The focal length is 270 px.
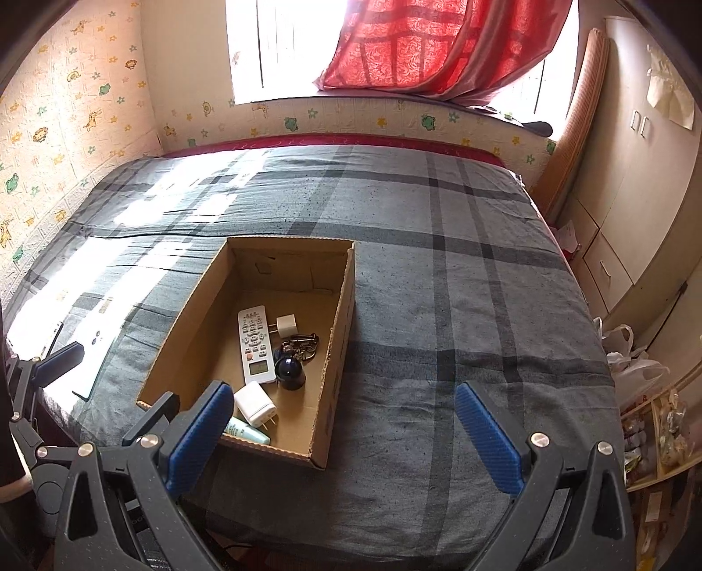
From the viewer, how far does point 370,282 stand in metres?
0.486

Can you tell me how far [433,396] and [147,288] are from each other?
2.022ft

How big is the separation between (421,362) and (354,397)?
112 mm

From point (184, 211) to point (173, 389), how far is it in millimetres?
636

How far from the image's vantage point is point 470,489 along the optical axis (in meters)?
0.254

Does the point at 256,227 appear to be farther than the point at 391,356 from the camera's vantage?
Yes

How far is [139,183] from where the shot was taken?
0.861 metres

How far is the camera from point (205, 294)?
1.195 feet

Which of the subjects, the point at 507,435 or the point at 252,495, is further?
the point at 252,495

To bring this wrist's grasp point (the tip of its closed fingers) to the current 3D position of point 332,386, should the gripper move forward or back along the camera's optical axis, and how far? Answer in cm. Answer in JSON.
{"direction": "forward", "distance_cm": 16.4}

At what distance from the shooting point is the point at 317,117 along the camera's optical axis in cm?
113.8

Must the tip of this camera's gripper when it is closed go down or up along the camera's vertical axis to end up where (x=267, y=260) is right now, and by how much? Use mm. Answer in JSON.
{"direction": "up", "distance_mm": 110}

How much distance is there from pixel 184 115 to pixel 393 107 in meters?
1.237

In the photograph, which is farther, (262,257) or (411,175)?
(411,175)

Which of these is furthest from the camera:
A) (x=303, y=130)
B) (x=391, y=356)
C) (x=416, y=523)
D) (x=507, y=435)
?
(x=303, y=130)

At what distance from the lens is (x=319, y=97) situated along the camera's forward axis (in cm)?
104.7

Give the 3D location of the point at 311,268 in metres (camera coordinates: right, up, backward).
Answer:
(-0.055, 0.059, -0.432)

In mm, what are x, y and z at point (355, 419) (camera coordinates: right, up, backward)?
(12, -150, -333)

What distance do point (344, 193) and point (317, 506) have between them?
697 mm

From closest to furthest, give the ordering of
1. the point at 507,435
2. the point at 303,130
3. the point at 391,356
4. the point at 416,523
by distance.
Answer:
the point at 507,435, the point at 416,523, the point at 391,356, the point at 303,130

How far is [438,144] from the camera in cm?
110.2

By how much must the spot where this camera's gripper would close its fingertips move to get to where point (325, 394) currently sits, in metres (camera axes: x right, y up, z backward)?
(-0.022, -0.054, -0.133)

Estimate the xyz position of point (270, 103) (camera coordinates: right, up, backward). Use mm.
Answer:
(-394, 1055, -1092)

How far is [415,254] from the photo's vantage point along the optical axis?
0.534 m

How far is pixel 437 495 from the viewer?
10.06 inches

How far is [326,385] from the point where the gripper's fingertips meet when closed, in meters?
0.145

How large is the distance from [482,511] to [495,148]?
1.480 meters
